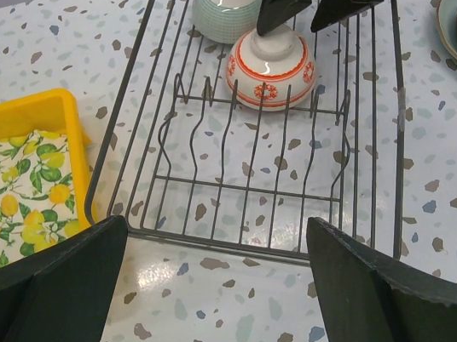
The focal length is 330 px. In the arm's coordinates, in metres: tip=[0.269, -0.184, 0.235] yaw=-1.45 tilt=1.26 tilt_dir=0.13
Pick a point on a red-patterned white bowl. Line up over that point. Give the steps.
Red-patterned white bowl: pixel (276, 59)
Spot straight below the gripper: (233, 276)
Error right in the picture: about 0.052 m
Error up in the picture: about 0.220 m
Picture right, in the arm's axes = (cos(yaw), sin(yaw)) = (cos(-1.45), sin(-1.45)) = (0.121, -0.993)
Picture up, in the arm's axes = (-sin(yaw), cos(yaw)) = (0.993, 0.121)
Move = error right * picture right + error up * picture up = 0.052 * (0.121, -0.993) + 0.220 * (0.993, 0.121) = (0.225, -0.025) m
Target = tip + move = (0.269, -0.184) + (0.225, -0.025) = (0.494, -0.209) m
Distance to move = sqrt(0.225^2 + (-0.025)^2) = 0.226 m
Already lined up (within 0.02 m)? 0.226 >= 0.02, so no
